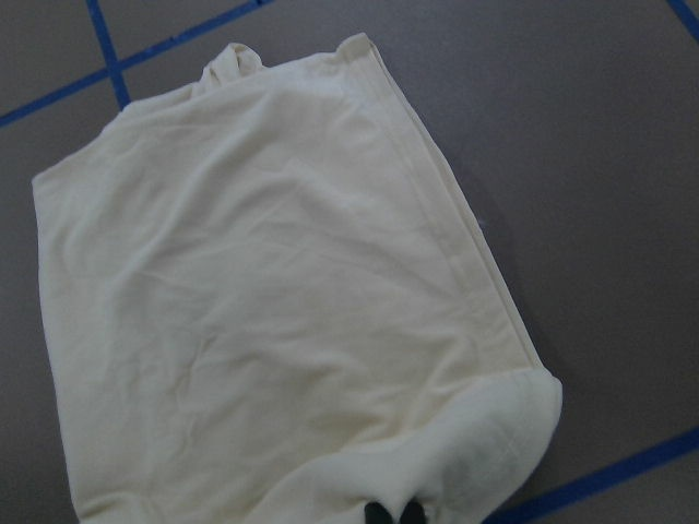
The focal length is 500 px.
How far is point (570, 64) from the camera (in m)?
0.348
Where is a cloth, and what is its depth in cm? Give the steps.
Position in the image: (287, 341)
Edge pixels: (41, 307), (498, 272)
Apparent size = √((498 - 41)² + (307 - 272)²) = 458 px
Real size ≈ 30.9 cm
Distance from the camera = focal length × real size / apparent size = 500 × 30.9 / 458 = 33.7 cm
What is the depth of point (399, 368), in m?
0.307
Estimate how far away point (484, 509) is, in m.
0.231
